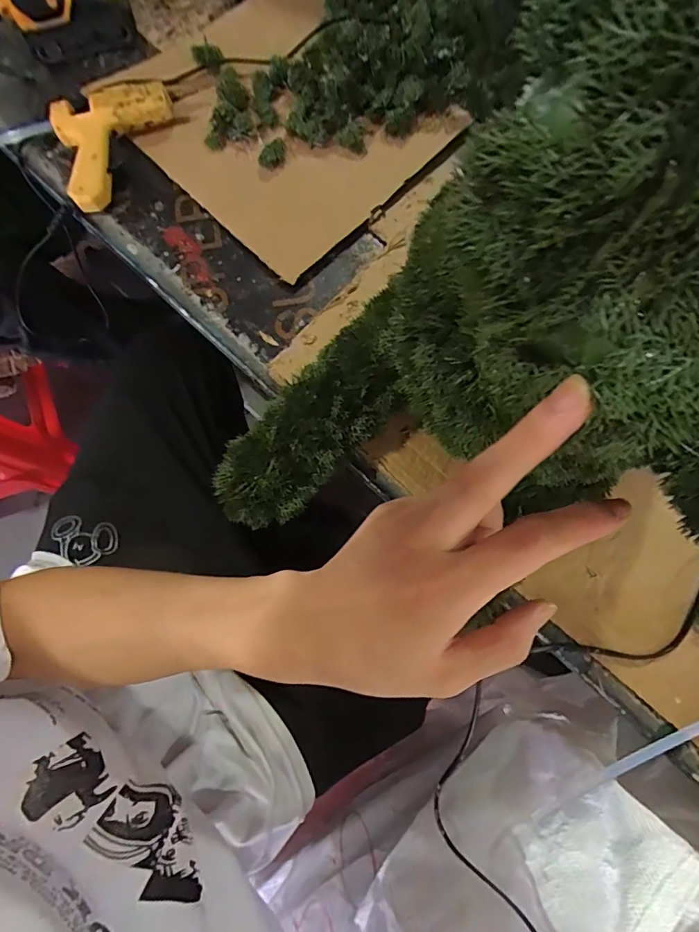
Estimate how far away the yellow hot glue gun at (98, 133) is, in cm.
45.3
